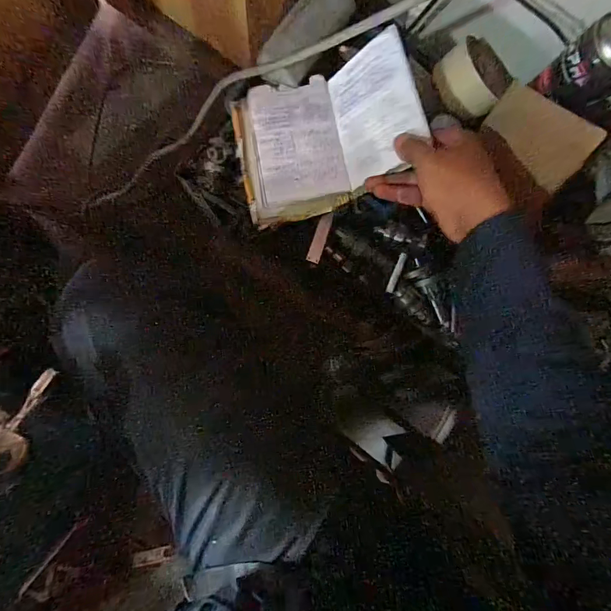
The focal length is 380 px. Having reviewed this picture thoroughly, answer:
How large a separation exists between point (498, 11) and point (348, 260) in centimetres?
35.6

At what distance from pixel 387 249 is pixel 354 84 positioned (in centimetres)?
20.1

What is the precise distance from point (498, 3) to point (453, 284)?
0.35m

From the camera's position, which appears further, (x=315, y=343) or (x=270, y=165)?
(x=315, y=343)

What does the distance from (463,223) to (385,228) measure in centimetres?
15.8

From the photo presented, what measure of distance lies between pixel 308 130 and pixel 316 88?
61mm

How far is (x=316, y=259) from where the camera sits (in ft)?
1.61

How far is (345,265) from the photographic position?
0.51m

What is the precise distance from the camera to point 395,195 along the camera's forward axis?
412 millimetres

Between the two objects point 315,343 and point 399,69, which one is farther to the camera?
point 315,343

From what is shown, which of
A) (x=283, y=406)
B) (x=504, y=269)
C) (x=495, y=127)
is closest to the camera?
(x=495, y=127)

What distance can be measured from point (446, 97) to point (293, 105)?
0.19 metres

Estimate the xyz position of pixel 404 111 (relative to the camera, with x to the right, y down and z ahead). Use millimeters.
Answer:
(106, -207, 411)

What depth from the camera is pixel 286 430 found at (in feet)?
1.63

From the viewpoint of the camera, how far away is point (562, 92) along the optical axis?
1.324 ft

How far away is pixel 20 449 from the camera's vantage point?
29.3cm

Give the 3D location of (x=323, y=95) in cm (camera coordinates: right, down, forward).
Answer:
(2.2, -25.9, 47.4)

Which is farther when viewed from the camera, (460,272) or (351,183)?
(460,272)

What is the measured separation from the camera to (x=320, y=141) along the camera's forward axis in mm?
458

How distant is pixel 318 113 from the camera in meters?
0.47

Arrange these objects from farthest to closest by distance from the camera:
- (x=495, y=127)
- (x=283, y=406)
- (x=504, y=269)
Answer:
(x=283, y=406) > (x=504, y=269) > (x=495, y=127)

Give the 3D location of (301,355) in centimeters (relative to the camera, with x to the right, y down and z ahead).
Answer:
(-0.6, 6.7, 51.8)

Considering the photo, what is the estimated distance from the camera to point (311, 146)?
17.99 inches
